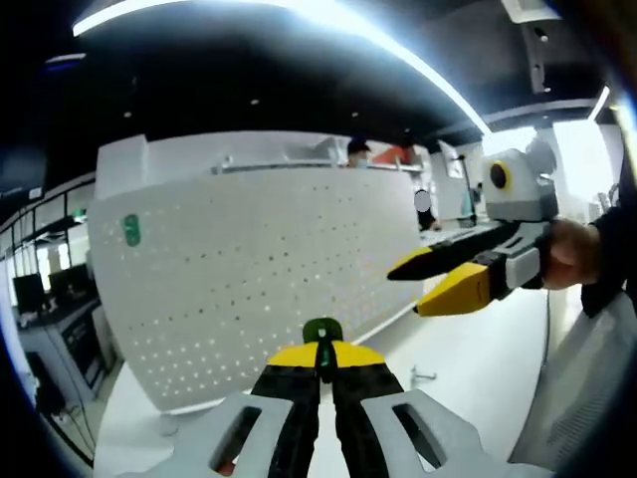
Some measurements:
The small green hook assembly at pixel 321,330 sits 12.0 cm from the camera.
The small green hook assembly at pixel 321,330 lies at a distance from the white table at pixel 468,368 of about 31.4 cm.
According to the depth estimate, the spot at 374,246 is 44.8 cm from the camera.
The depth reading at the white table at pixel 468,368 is 24.2 cm.
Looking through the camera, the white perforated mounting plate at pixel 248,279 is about 30.4 cm away.
